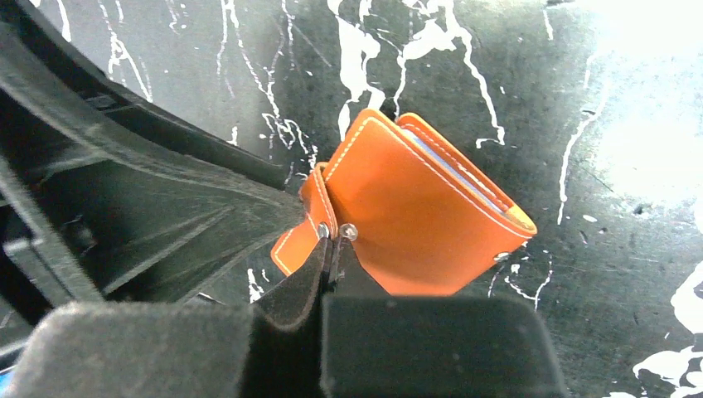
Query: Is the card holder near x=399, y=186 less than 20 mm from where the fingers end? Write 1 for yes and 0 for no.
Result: 0
